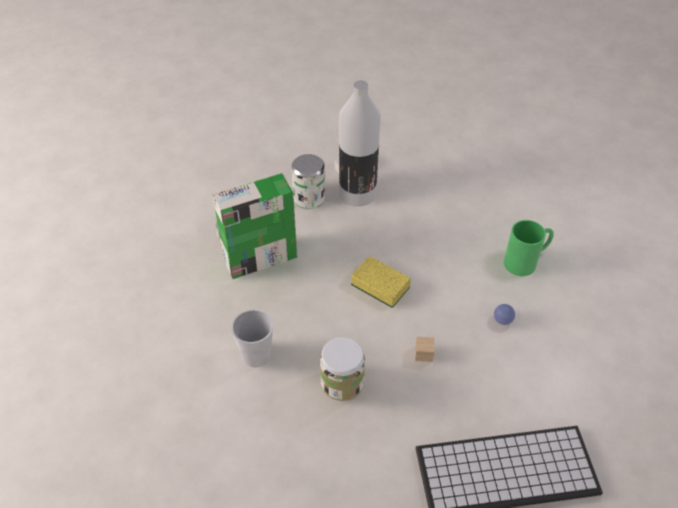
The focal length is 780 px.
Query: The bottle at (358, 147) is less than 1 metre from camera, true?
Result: no
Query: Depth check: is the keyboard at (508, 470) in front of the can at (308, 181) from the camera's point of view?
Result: yes
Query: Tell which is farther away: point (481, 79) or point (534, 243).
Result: Point (481, 79) is farther.
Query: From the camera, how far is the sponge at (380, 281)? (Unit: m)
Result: 1.61 metres.
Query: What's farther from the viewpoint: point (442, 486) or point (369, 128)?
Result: Point (369, 128), it's more distant.
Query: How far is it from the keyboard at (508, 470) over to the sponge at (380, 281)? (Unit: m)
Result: 0.46 metres or so.
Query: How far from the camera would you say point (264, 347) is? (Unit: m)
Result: It's roughly 1.46 metres from the lens.
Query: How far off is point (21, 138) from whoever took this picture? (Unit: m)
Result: 1.94 metres from the camera.
